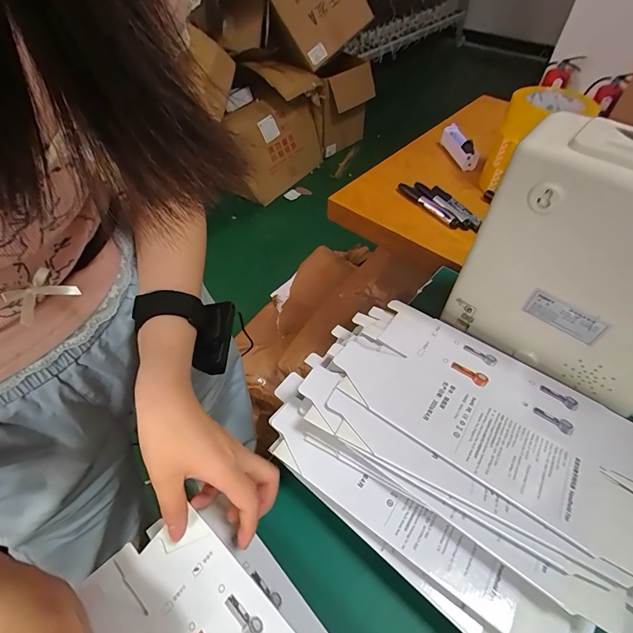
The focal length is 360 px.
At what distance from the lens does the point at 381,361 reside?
0.32 metres

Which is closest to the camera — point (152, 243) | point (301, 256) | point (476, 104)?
point (152, 243)

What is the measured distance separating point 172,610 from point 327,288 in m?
1.09

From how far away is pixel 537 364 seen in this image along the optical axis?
348 millimetres

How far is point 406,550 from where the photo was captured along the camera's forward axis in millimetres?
254

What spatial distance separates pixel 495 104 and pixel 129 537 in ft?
3.81

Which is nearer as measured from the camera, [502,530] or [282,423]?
[502,530]

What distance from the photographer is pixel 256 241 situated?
1835 mm

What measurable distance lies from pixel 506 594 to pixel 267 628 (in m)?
0.16

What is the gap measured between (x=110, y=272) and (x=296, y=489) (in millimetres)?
262

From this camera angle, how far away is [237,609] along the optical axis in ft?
0.82

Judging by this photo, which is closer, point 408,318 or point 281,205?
point 408,318

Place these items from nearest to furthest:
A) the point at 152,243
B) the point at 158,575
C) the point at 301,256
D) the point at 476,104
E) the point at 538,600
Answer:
the point at 538,600
the point at 158,575
the point at 152,243
the point at 476,104
the point at 301,256

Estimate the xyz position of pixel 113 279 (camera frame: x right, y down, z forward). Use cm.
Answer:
(-18.6, -3.3, 32.8)

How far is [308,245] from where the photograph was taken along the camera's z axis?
1827mm

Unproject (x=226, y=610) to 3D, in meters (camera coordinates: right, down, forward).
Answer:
(-0.063, 0.206, 0.251)

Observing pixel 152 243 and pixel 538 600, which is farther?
pixel 152 243

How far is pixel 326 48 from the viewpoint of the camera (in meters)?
1.63

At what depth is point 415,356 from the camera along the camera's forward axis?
330mm

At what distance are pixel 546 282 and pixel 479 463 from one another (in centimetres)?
15.2

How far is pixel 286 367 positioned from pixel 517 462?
0.68m

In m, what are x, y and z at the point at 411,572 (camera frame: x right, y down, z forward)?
(0.068, 0.183, 0.256)

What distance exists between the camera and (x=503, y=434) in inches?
11.01
